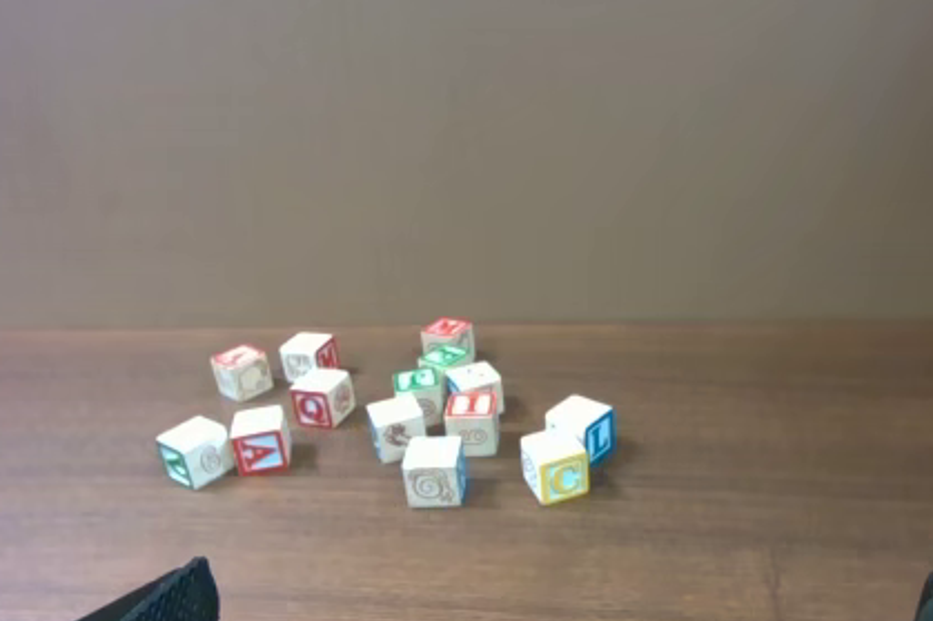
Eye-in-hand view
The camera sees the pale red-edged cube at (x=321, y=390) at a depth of 48.7 centimetres.
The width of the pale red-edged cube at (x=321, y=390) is 4.1 centimetres.
